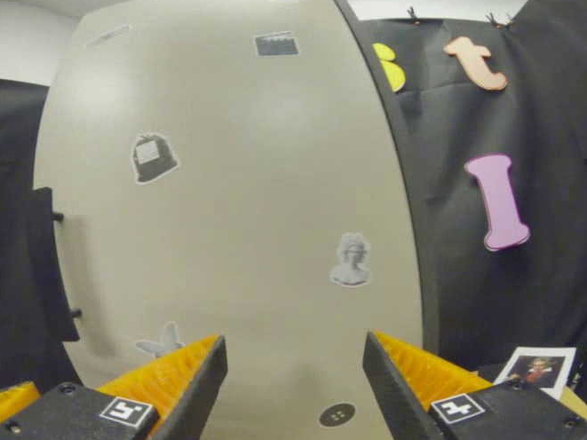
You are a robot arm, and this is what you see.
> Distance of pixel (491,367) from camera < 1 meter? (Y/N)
Y
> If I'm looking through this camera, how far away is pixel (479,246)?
0.683 meters
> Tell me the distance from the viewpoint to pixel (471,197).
0.696 meters
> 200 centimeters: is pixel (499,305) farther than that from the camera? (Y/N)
N
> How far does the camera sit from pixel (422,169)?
0.733 meters
